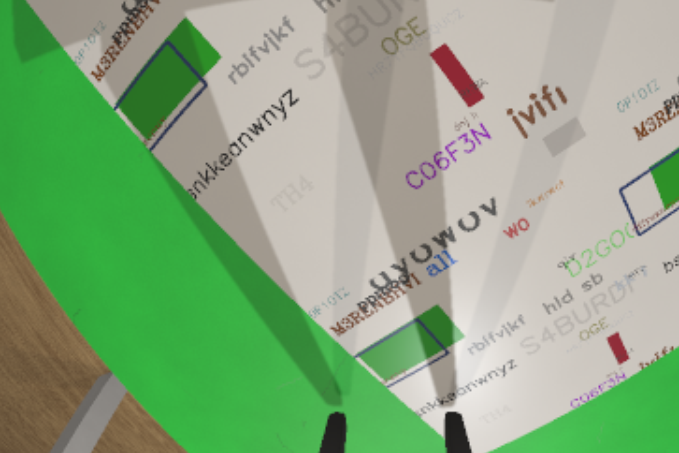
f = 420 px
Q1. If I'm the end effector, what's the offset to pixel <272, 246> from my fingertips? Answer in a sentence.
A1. From the current fingertip position, pixel <272, 246> is reached by moving 33 millimeters left, 62 millimeters up and 5 millimeters forward.

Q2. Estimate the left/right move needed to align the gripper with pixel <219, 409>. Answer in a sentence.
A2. Laterally, pixel <219, 409> lies away from the gripper tips by 66 millimeters left.

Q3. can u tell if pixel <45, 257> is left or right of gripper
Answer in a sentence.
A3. From the hand's current position, pixel <45, 257> is to the left.

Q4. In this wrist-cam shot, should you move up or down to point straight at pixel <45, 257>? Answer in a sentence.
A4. In image space, the end effector points at pixel <45, 257> after moving up.

